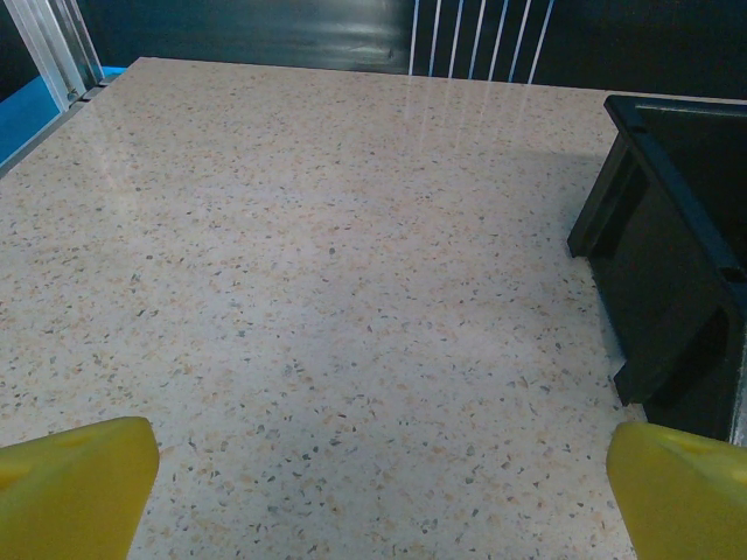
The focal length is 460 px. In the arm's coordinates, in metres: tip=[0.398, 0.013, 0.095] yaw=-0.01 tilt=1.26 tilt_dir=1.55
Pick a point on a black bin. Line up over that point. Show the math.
Black bin: pixel (660, 230)
Going straight down, the gripper lands at: (365, 557)
Gap right in the image ≈ 0.117 m
Gap up in the image ≈ 0.107 m
Image right, in the arm's axes = (cos(yaw), sin(yaw)) = (cos(-0.01), sin(-0.01)) = (1.000, -0.010)
Image up, in the arm's axes = (-sin(yaw), cos(yaw)) = (0.010, 1.000)
Move = gap right * image right + gap up * image up = 0.117 * (1.000, -0.010) + 0.107 * (0.010, 1.000) = (0.118, 0.106) m
Target = tip + move = (0.398, 0.013) + (0.118, 0.106) = (0.516, 0.119) m
Length of the move = sqrt(0.118^2 + 0.106^2) = 0.159 m
Lined up before the move (within 0.02 m)? 0.159 >= 0.02, so no
